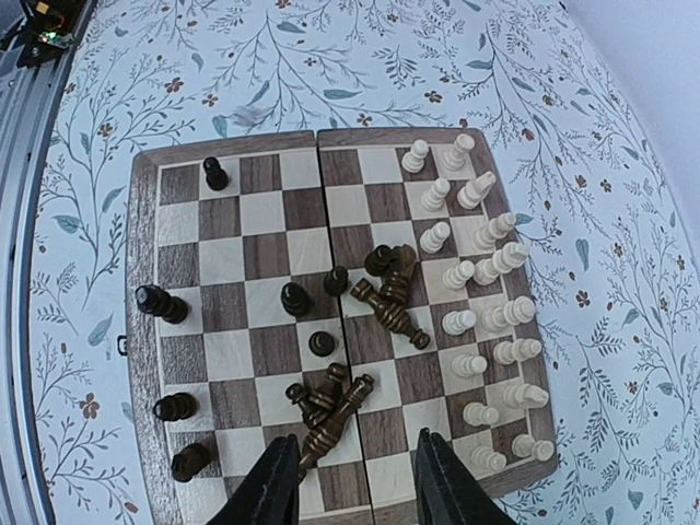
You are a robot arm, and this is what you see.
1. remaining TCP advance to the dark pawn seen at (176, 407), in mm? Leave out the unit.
63
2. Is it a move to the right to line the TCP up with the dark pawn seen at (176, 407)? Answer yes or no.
No.
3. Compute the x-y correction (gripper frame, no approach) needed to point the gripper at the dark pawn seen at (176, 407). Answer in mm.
left: 96, down: 60
